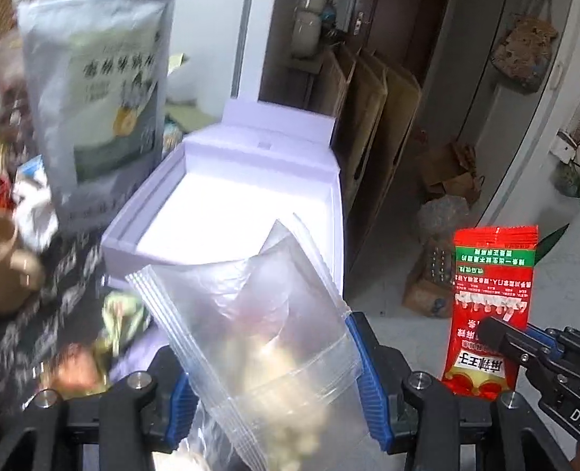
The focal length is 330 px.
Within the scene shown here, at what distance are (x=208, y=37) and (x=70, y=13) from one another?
385mm

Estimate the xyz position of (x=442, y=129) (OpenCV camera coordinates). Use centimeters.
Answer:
(140.7, -96.2, 264.0)

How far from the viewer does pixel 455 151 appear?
1682 millimetres

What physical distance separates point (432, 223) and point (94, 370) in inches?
64.01

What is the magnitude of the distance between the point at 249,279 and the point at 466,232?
149 mm

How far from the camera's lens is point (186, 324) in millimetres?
84

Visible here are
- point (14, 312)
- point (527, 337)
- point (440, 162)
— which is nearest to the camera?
point (527, 337)

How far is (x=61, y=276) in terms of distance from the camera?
0.282 meters

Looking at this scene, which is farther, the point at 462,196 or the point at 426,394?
the point at 462,196

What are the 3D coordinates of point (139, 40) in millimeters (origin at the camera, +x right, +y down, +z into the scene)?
(-160, -211, 277)

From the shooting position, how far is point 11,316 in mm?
229

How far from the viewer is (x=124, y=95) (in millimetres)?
294

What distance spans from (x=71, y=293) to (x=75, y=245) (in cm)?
7.3

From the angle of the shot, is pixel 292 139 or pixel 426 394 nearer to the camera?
pixel 426 394

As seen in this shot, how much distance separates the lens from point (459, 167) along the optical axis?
65.03 inches

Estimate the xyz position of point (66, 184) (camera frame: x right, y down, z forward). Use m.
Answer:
(-0.235, -0.054, 0.283)

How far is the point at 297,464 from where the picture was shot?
0.094m

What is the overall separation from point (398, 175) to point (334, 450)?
7.722ft

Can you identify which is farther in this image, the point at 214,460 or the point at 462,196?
the point at 462,196

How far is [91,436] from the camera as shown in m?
0.058

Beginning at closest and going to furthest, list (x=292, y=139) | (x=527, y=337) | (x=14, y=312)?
(x=527, y=337)
(x=14, y=312)
(x=292, y=139)

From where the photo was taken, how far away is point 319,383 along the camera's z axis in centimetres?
10.2

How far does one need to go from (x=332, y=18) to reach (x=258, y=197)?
2.254 metres
